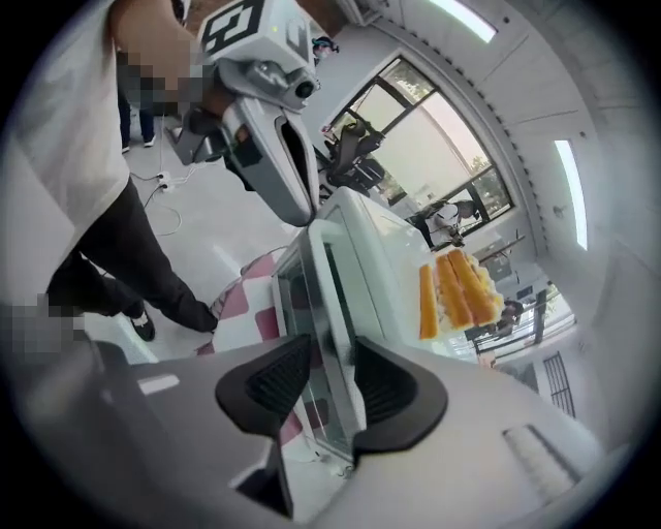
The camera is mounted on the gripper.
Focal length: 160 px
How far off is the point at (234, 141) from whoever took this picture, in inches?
3.2
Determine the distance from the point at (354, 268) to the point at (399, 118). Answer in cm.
336.1
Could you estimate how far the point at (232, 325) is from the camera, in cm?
24.4
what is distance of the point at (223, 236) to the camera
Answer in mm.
1059
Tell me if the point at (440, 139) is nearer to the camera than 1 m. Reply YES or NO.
NO
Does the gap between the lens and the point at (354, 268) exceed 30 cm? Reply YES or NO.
NO
